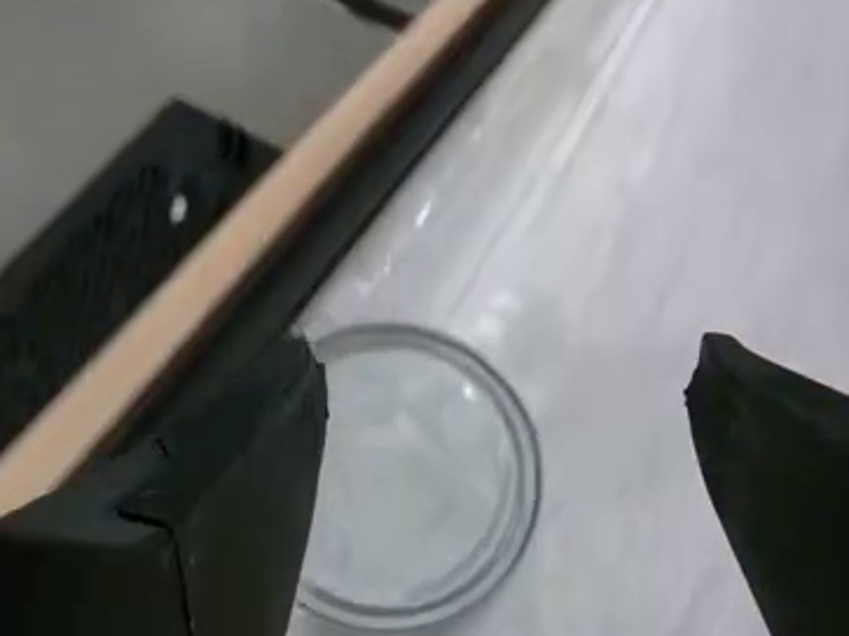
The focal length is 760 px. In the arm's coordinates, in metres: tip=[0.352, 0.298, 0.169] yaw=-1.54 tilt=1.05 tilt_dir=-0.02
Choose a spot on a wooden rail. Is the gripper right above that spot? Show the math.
Wooden rail: at (359, 122)
Where the gripper would land: (433, 630)
Error right in the image ≈ -0.033 m
Error up in the image ≈ 0.176 m
Image right, in the arm's axes = (cos(yaw), sin(yaw)) = (cos(-1.54), sin(-1.54)) = (0.031, -1.000)
Image up, in the arm's axes = (-sin(yaw), cos(yaw)) = (1.000, 0.031)
Move = error right × image right + error up × image up = -0.033 × (0.031, -1.000) + 0.176 × (1.000, 0.031) = (0.175, 0.038) m
New position = tip + move = (0.352, 0.298) + (0.175, 0.038) = (0.527, 0.336) m
Length of the move = √(0.175² + 0.038²) = 0.179 m
Lined up (within 0.02 m)? 0.179 ≥ 0.02, so no
